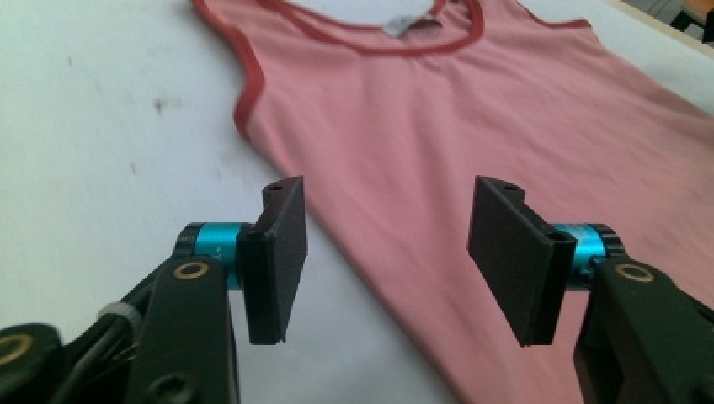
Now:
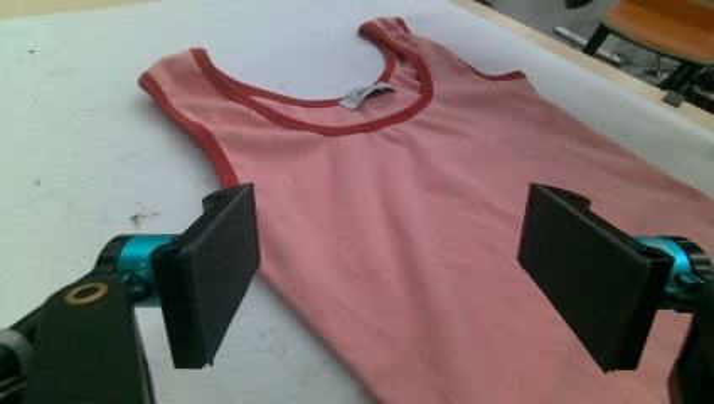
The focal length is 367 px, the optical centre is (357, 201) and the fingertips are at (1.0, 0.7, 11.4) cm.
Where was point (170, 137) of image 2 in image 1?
[203, 37]
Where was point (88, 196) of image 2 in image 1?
[116, 79]
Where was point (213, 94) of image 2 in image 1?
[251, 3]
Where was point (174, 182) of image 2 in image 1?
[201, 77]
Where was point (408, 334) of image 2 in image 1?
[423, 243]
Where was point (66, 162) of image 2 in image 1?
[99, 47]
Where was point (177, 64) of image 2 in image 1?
out of view
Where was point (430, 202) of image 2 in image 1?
[466, 130]
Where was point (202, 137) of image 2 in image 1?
[235, 38]
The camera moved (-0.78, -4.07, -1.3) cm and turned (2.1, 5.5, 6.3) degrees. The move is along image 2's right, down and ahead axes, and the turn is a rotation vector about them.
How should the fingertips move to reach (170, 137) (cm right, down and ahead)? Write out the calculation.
Same point in image 1: (203, 37)
Lens distortion: small
Without the rotation = (203, 37) rotated by (-2.1, -5.5, -6.3) degrees = (145, 66)
Parallax in y = 66 − 137 = -71 px
Pixels from centre = 66 − 201 = -135 px
Depth = (focal length × move down − pixels from centre × move ahead) / parallax = (367 × (-4.07) − (-135) × (-1.3)) / (-71) = (-1493.69 − 175.5) / (-71) = -1669.19 / (-71) = 23.5 cm
Right of the camera = (x − centre x) × depth / focal length = (170 − 357) × 23.5 / 367 = -12.0 cm
Down from the camera = (y − centre y) × depth / focal length = (137 − 201) × 23.5 / 367 = -4.1 cm
From the fingertips = (right, down, depth) − fingertips = (-12.0, -4.1, 23.5) − (1.0, 0.7, 11.4) = (-13.0, -4.8, 12.1) cm
Between the fingers? no
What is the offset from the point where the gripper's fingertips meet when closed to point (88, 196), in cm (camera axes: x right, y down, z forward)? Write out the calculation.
Same point in image 1: (116, 79)
Lens distortion: small
Without the rotation = (116, 79) rotated by (-2.1, -5.5, -6.3) degrees = (53, 116)
Parallax in y = 116 − 196 = -80 px
Pixels from centre = 116 − 201 = -85 px
Depth = (focal length × move down − pixels from centre × move ahead) / parallax = (367 × (-4.07) − (-85) × (-1.3)) / (-80) = (-1493.69 − 110.5) / (-80) = -1604.19 / (-80) = 20.1 cm
Right of the camera = (x − centre x) × depth / focal length = (88 − 357) × 20.1 / 367 = -14.7 cm
Down from the camera = (y − centre y) × depth / focal length = (196 − 201) × 20.1 / 367 = -0.3 cm
From the fingertips = (right, down, depth) − fingertips = (-14.7, -0.3, 20.1) − (1.0, 0.7, 11.4) = (-15.7, -1.0, 8.7) cm
Between the fingers? no
